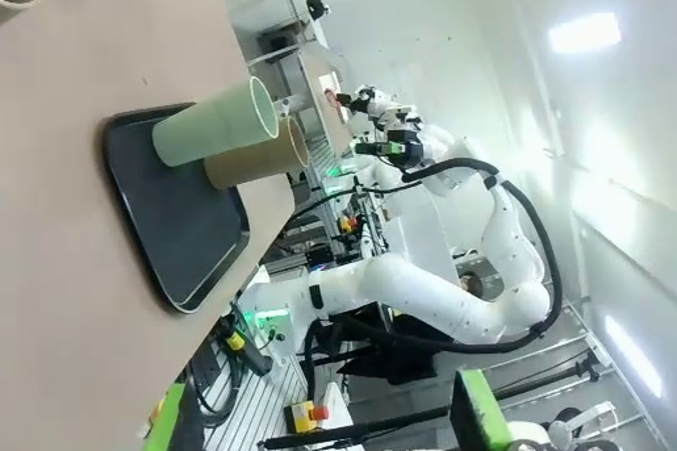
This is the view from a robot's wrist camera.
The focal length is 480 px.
<question>how big is the mint cup @ [234, 118] lengthwise</question>
<answer>I make the mint cup @ [234, 118] about 17.3 cm.</answer>
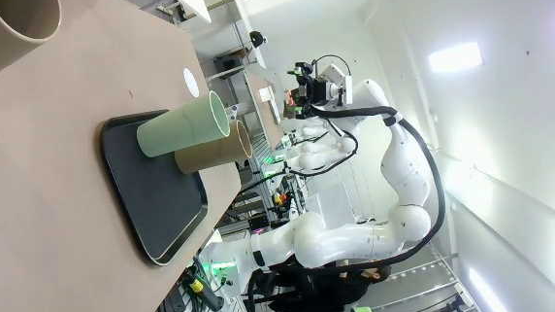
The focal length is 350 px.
<question>how big is the pale mint-green tumbler @ [198, 121] lengthwise</question>
<answer>I make the pale mint-green tumbler @ [198, 121] about 17.3 cm.</answer>
